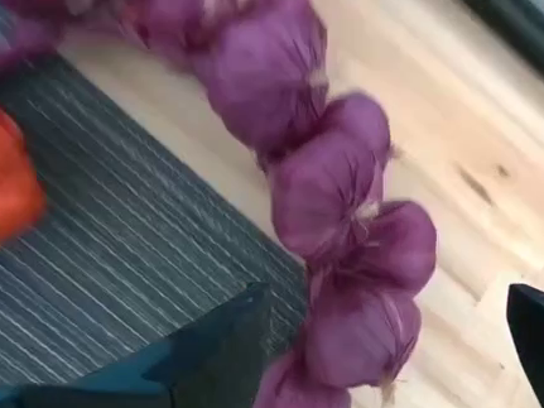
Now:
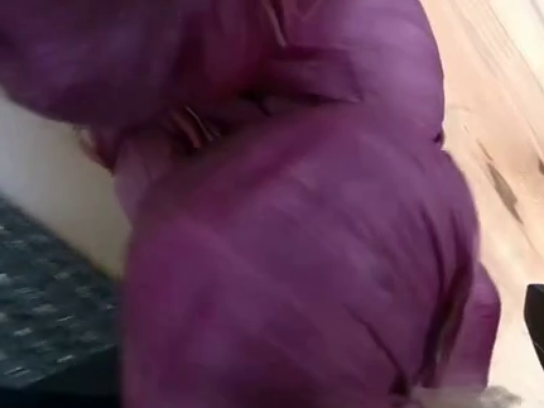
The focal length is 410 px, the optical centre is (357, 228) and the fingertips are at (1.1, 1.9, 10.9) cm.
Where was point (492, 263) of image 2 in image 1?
[477, 232]
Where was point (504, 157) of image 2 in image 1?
[471, 167]
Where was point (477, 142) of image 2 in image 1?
[449, 160]
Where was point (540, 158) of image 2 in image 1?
[500, 165]
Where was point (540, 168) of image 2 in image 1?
[501, 171]
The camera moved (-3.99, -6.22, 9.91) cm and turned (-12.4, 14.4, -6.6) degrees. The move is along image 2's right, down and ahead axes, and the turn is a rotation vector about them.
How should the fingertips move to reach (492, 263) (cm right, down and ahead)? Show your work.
Match in image 1: (477, 232)
Lens distortion: small
Corrected for the turn = (477, 232) rotated by (12.4, -14.4, 6.6) degrees = (376, 151)
Shift in x = 376 - 492 = -116 px
Pixels from centre = 376 - 357 = 19 px
Depth = (focal length · move right - pixels from centre · move ahead) / shift = (410 · (-3.99) - 19 · 9.91) / (-116) = (-1635.9 - 188.29) / (-116) = -1824.19 / (-116) = 15.7 cm
Right of the camera = (x - centre x) · depth / focal length = (492 - 357) · 15.7 / 410 = 5.2 cm
Down from the camera = (y - centre y) · depth / focal length = (263 - 228) · 15.7 / 410 = 1.3 cm
Offset = (right, down, depth) - fingertips = (5.2, 1.3, 15.7) - (1.1, 1.9, 10.9) = (4.1, -0.6, 4.8) cm
Is that point where the fingertips would close? no
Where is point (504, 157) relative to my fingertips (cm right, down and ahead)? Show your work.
Match in image 1: (471, 167)
Lens distortion: small
Corrected for the turn = (471, 167) rotated by (12.4, -14.4, 6.6) degrees = (380, 84)
Shift in x = 380 - 504 = -124 px
Pixels from centre = 380 - 357 = 23 px
Depth = (focal length · move right - pixels from centre · move ahead) / shift = (410 · (-3.99) - 23 · 9.91) / (-124) = (-1635.9 - 227.93) / (-124) = -1863.83 / (-124) = 15.0 cm
Right of the camera = (x - centre x) · depth / focal length = (504 - 357) · 15.0 / 410 = 5.4 cm
Down from the camera = (y - centre y) · depth / focal length = (157 - 228) · 15.0 / 410 = -2.6 cm
Offset = (right, down, depth) - fingertips = (5.4, -2.6, 15.0) - (1.1, 1.9, 10.9) = (4.3, -4.5, 4.1) cm
Is that point where the fingertips would close? no
